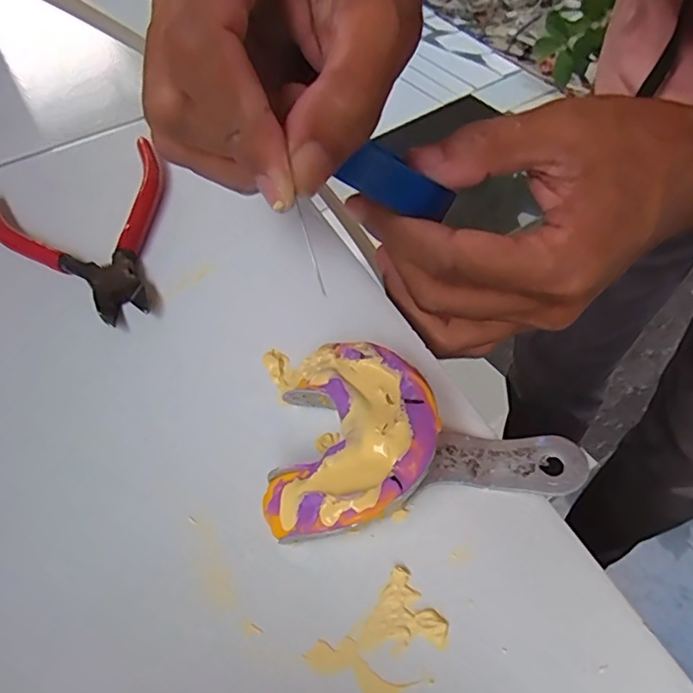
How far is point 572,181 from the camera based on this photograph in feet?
0.69

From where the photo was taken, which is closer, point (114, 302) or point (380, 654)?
point (380, 654)

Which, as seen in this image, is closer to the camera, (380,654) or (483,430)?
(380,654)

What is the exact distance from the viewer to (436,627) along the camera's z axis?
0.475 ft

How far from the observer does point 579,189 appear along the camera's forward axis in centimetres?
20.6

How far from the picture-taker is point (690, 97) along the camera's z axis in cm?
43.2

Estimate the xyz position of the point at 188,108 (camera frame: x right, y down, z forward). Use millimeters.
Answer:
(-44, -64, 160)

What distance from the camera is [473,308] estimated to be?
0.731 ft

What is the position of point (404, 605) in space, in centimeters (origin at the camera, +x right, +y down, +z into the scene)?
(1.7, 7.6, 15.0)

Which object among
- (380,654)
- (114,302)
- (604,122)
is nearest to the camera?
(380,654)

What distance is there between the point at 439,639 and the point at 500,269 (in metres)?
0.13

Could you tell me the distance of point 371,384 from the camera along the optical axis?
0.583ft

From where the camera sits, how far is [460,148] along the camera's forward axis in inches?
8.06

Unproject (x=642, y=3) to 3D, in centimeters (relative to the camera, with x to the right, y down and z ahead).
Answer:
(22.6, -25.6, 46.6)

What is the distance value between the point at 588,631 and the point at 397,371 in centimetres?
9.3

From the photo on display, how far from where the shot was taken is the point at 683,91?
1.434 ft

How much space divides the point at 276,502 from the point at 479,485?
0.07 metres

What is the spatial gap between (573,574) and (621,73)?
469mm

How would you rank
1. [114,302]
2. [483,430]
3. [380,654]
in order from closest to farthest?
[380,654], [483,430], [114,302]

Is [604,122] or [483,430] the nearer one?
[483,430]

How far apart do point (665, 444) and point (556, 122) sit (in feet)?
1.81

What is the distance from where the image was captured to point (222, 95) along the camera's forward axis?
0.15 metres

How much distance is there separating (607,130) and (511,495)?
13.3 cm
